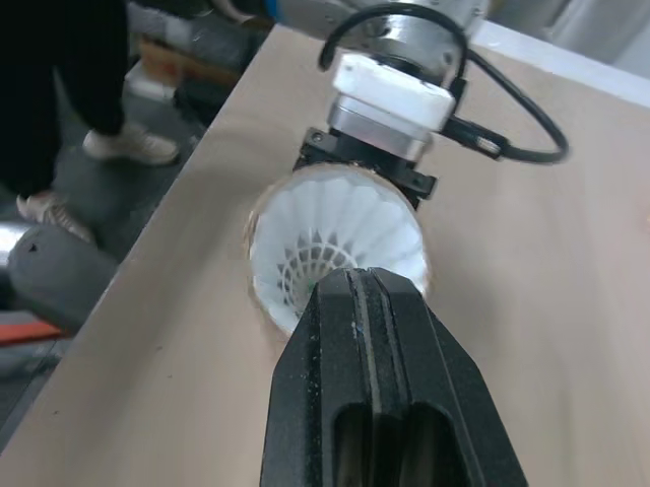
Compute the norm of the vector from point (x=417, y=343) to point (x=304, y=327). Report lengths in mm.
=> About 21 mm
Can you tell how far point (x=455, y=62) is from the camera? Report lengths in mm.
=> About 208 mm
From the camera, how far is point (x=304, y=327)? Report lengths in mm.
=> About 73 mm
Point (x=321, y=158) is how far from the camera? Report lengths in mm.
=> About 205 mm
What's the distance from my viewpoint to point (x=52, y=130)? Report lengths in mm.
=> About 898 mm
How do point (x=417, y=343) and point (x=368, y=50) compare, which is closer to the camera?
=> Point (x=417, y=343)
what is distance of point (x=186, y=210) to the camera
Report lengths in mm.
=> About 288 mm
